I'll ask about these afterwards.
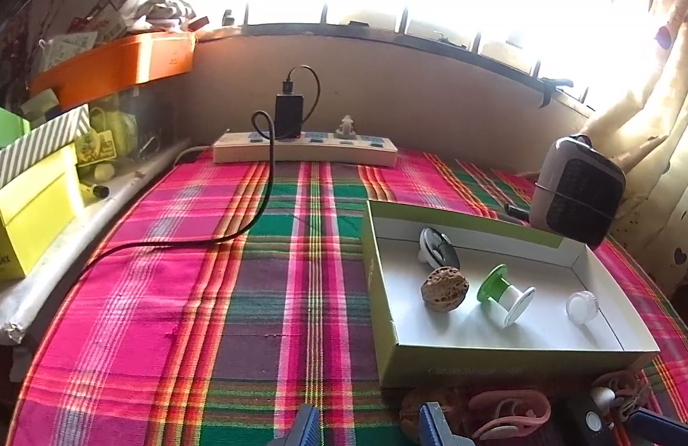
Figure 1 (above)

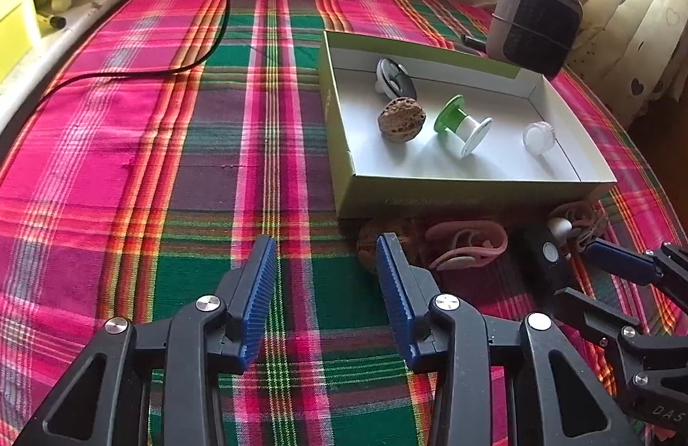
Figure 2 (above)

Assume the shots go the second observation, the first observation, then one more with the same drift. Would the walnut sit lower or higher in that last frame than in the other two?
lower

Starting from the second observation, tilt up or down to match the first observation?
up

